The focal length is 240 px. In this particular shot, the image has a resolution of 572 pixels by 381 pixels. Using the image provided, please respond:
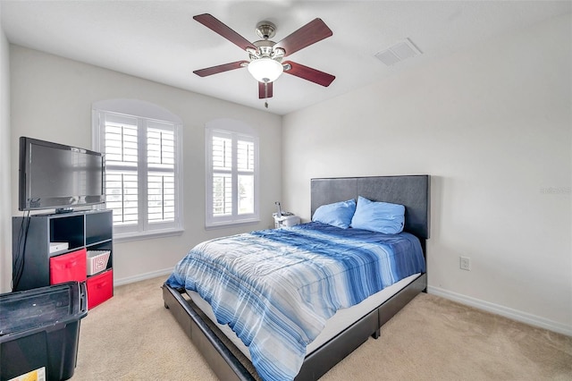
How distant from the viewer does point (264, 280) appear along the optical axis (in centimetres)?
148

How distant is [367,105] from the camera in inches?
134

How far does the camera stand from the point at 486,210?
242 cm

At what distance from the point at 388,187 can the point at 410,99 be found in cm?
112

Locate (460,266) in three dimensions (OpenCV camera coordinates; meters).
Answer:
(1.90, 0.82, 2.59)

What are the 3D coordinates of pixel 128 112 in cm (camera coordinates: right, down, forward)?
(-203, -101, 306)

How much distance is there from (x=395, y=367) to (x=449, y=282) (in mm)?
1496

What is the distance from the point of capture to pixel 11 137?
2414 millimetres

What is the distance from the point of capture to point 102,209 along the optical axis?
275cm

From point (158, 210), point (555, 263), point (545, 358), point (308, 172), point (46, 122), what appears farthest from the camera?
point (308, 172)

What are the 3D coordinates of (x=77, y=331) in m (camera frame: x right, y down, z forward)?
(-1.32, 0.89, 1.50)

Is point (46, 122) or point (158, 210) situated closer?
point (46, 122)

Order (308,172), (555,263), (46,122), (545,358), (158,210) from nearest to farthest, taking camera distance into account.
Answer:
(545,358) < (555,263) < (46,122) < (158,210) < (308,172)

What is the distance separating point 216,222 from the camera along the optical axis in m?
3.92

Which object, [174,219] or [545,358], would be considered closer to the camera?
[545,358]

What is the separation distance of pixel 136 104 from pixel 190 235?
1959 millimetres

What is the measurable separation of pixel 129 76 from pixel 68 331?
2958 millimetres

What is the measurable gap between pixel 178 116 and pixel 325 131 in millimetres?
2318

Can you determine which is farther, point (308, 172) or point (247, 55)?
point (308, 172)

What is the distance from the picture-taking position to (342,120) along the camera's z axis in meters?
3.76

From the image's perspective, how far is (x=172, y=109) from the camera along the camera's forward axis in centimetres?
344

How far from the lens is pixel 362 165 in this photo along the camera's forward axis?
11.5ft

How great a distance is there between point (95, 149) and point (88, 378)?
2.39 meters
